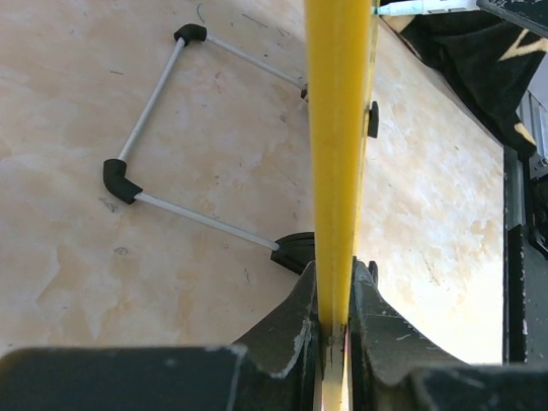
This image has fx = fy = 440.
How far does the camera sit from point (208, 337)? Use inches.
It's 8.9 inches away.
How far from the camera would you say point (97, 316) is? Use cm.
About 20.6 centimeters from the camera.
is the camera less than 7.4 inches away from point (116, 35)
no
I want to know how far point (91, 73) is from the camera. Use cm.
About 26.9 centimeters.
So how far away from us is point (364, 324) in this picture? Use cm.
Roughly 9.5 centimeters from the viewpoint.
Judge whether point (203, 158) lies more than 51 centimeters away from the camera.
no
